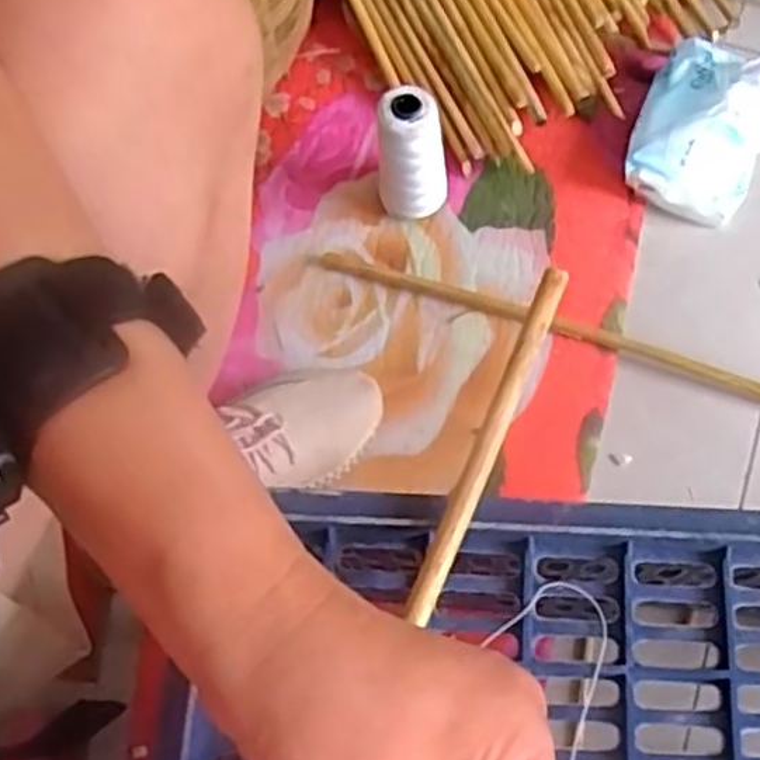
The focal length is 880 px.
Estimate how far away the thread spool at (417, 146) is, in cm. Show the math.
Opposite edges: (410, 86), (414, 222)
Physical size ≈ 10.8 cm
Size in the image = √((414 − 410)² + (222 − 86)²) = 136 px
Depth = focal length × physical size ÷ size in the image = 880 × 10.8 ÷ 136 = 69.9 cm
